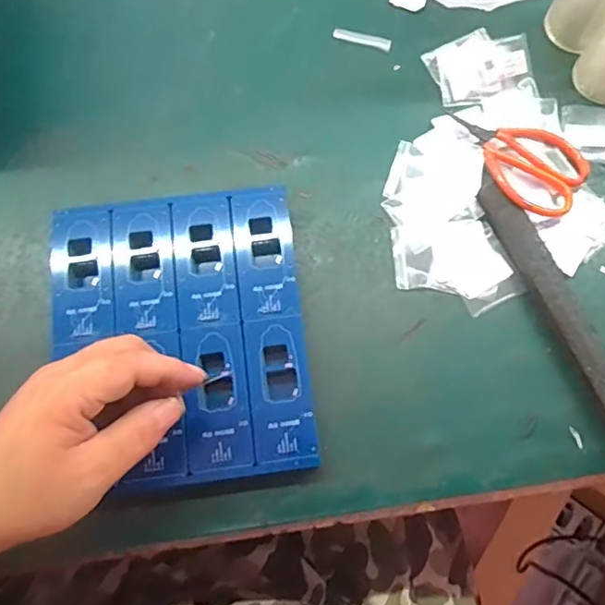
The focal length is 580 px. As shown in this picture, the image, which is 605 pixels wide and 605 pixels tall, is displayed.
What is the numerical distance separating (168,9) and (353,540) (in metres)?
0.47

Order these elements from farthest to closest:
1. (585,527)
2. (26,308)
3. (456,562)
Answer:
(585,527) > (456,562) > (26,308)

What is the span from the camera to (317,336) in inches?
15.66

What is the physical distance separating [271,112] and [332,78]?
5.8cm

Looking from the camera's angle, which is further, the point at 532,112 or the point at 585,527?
the point at 585,527

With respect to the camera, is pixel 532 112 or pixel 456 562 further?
pixel 456 562

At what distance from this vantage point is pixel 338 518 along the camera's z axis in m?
0.37

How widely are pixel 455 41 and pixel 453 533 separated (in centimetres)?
42.8

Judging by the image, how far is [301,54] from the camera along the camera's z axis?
1.522 feet

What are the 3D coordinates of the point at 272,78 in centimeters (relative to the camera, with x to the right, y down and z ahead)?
(-2.4, -17.8, 45.7)

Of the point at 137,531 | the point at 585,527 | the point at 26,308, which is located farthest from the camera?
the point at 585,527

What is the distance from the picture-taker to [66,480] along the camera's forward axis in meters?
0.28

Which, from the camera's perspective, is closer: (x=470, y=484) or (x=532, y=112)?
(x=470, y=484)

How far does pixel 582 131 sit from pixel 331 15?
0.730 feet

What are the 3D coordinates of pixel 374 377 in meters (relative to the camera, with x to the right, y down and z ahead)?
(0.050, 0.051, 0.394)

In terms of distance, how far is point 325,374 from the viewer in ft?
1.29

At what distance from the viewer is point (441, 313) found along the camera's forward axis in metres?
0.40

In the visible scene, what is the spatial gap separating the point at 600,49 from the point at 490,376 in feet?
0.84

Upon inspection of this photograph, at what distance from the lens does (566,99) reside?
1.476ft

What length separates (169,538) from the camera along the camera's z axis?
1.206 feet

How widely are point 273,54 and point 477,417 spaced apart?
320mm

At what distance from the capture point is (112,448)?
0.957 feet

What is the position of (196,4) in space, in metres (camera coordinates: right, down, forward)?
(-0.086, -0.242, 0.467)
